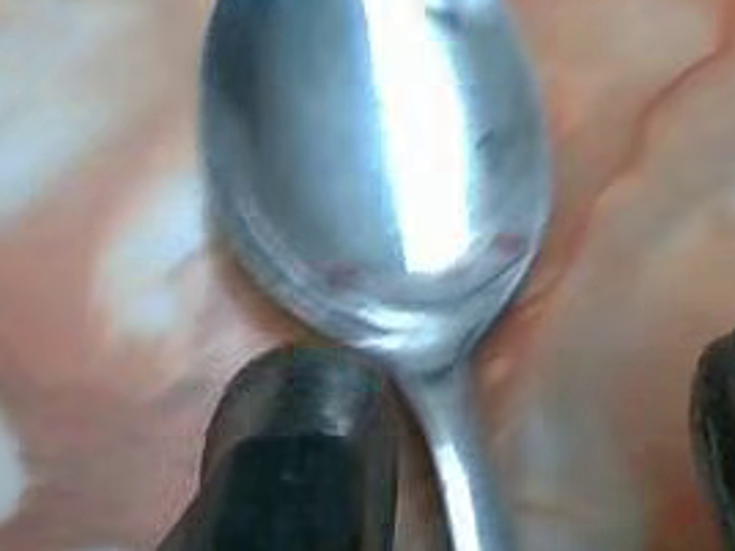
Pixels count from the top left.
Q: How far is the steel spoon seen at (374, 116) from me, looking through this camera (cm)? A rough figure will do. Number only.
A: 12
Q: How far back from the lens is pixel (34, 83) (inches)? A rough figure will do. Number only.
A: 6
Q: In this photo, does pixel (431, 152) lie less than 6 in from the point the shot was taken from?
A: Yes
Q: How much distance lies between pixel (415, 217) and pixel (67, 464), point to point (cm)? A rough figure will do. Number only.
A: 4
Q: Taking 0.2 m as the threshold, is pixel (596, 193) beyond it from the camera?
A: No
